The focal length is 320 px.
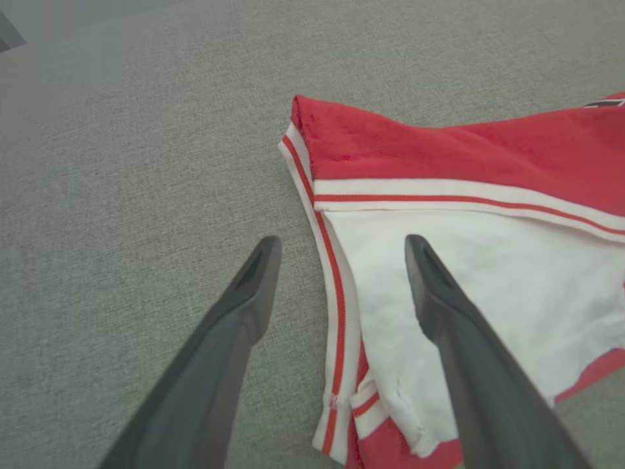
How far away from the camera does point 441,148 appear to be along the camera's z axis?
160 mm

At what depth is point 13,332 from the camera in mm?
168

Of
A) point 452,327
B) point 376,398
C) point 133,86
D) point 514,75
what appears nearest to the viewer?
point 452,327

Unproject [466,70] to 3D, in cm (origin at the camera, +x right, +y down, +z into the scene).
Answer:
(11.5, -12.3, 22.4)

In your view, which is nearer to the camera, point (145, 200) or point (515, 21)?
point (145, 200)

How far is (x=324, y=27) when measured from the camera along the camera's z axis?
26.0 cm

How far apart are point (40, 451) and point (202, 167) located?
0.532 ft

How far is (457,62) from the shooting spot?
0.750ft

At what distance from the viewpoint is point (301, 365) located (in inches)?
6.05

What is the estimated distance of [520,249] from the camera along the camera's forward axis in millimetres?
146

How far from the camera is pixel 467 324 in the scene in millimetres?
70

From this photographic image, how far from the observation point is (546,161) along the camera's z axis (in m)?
0.17

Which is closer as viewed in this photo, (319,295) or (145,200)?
(319,295)

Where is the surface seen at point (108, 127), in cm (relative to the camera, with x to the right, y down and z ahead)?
(-14.3, -7.5, 22.5)

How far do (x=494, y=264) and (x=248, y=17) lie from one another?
28.8cm

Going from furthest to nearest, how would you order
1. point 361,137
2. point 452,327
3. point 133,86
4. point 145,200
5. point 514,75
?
point 133,86 → point 514,75 → point 145,200 → point 361,137 → point 452,327

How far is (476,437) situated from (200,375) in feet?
0.18

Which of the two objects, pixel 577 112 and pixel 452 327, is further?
pixel 577 112

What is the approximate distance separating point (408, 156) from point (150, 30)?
276 millimetres

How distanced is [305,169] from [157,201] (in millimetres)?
92

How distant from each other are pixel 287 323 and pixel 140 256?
0.297 feet

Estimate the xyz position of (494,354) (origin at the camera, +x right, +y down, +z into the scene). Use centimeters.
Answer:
(3.7, 2.5, 6.3)

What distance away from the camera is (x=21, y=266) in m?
0.18
